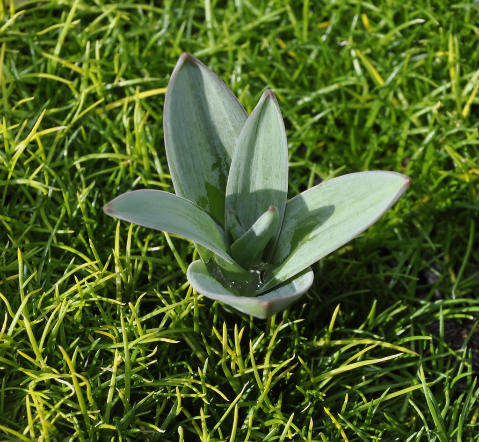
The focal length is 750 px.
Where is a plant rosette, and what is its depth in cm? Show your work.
Position in the image: (248, 196)
Edge pixels: (164, 122), (320, 259)
Apparent size = sqrt((320 - 164)^2 + (259 - 122)^2) = 208 px
True size ≈ 9.0 cm
Distance from the camera = focal length * true size / apparent size = 750 * 9.0 / 208 = 32.5 cm
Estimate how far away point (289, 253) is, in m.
0.325
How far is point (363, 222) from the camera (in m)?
0.294
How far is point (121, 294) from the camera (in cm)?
37.0
